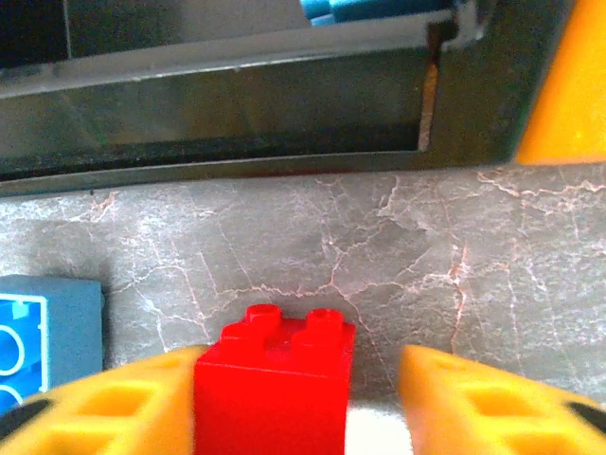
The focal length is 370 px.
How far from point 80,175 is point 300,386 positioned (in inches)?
2.42

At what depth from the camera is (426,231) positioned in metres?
0.096

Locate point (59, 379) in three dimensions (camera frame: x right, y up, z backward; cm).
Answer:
(-6.4, -4.0, -9.4)

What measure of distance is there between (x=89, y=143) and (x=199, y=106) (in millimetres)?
25

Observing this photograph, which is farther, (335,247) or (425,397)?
(335,247)

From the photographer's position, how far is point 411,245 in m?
0.097

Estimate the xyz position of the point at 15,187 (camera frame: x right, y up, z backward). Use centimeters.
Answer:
(-6.2, 0.8, -7.9)

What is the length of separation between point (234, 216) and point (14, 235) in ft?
0.249

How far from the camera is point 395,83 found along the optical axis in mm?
53

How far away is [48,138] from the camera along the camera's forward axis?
0.226 feet

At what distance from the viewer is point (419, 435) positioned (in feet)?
0.263

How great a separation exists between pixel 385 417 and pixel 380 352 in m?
0.018

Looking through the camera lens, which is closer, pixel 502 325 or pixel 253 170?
pixel 253 170

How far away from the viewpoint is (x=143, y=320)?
112 mm

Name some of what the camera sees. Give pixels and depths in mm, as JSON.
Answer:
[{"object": "upright red brick", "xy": [276, 392], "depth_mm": 75}]

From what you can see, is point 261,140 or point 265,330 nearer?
point 261,140

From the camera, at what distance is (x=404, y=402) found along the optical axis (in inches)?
3.56

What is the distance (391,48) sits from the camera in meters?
0.049
